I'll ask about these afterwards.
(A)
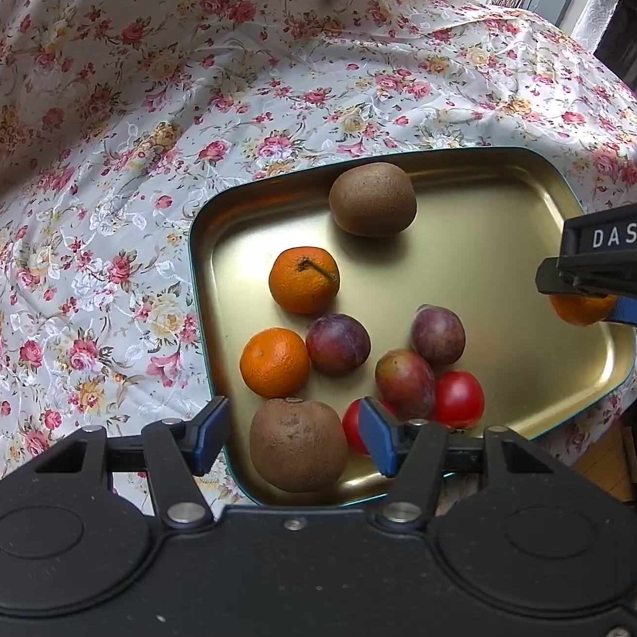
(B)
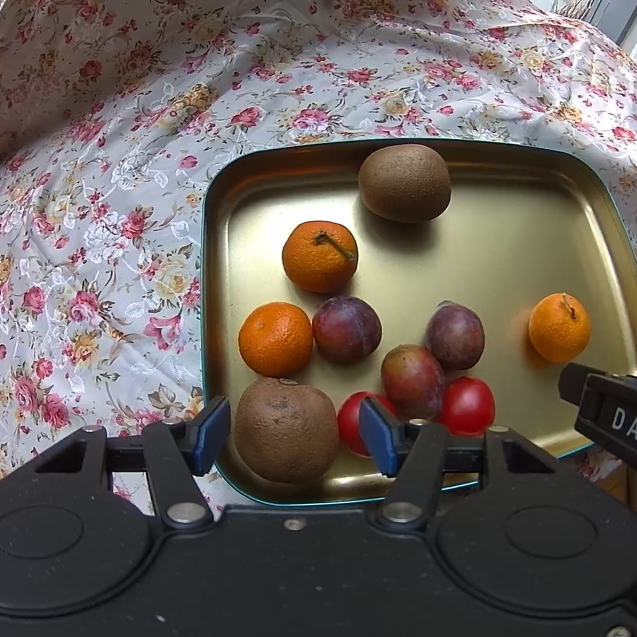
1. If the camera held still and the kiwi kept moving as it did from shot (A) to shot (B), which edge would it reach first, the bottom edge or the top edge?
The top edge
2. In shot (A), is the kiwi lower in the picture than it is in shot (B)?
Yes
